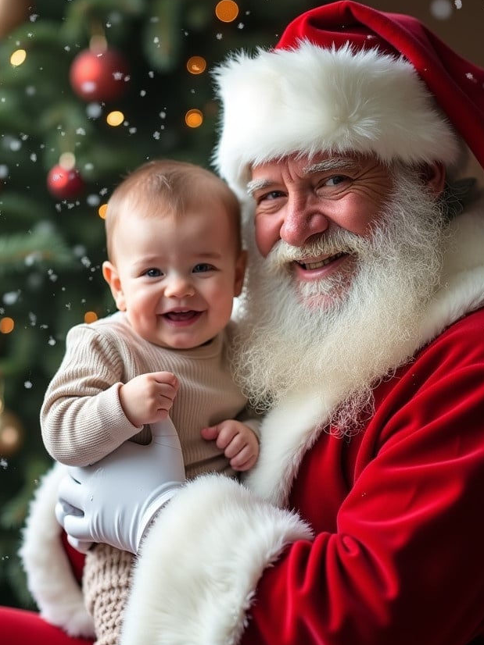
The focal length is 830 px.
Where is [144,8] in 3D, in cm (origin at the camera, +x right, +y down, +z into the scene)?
(-30, -98, 258)

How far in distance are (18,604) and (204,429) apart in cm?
182

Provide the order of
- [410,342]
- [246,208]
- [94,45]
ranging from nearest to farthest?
[410,342], [246,208], [94,45]

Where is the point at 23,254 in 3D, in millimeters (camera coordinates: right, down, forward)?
(-700, -220, 2658)

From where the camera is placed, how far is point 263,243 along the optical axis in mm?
1855

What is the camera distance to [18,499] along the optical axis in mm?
2830

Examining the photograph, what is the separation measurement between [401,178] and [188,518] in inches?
33.5

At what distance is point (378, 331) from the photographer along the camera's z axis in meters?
1.66

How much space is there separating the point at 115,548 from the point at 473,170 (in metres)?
1.86

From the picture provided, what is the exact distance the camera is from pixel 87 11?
2624 mm

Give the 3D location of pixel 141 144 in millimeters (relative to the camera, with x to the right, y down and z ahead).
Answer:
(-327, -581, 2703)

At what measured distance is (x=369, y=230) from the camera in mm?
1741

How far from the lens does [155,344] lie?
1778mm

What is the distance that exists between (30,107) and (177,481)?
173cm

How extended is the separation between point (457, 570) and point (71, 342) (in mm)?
879

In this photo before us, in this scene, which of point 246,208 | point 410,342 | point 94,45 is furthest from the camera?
point 94,45

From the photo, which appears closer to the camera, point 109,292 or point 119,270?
point 119,270

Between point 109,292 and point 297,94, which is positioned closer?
point 297,94

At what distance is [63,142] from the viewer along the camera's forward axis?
8.79 ft

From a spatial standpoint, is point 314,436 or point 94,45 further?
point 94,45

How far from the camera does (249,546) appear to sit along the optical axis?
54.2 inches

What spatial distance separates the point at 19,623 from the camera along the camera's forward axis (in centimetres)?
194

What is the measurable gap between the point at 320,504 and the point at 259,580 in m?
0.31
